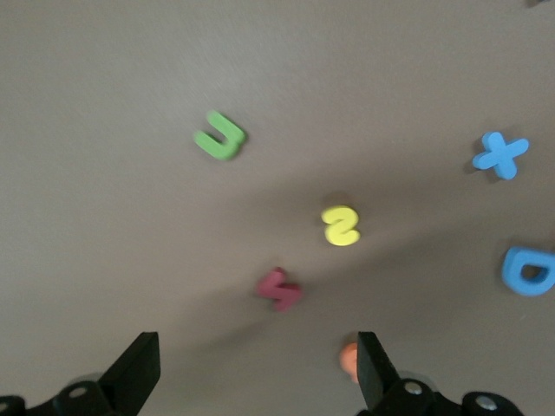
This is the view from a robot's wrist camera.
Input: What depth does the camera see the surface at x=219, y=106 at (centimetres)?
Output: 20.3 centimetres, roughly.
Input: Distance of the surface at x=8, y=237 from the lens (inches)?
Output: Depth: 8.9 inches.
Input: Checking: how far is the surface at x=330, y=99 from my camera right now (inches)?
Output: 7.9 inches.
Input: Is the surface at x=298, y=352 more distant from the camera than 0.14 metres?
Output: Yes
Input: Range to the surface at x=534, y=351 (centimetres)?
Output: Estimated at 23.1 centimetres.
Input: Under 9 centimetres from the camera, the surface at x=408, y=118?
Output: No
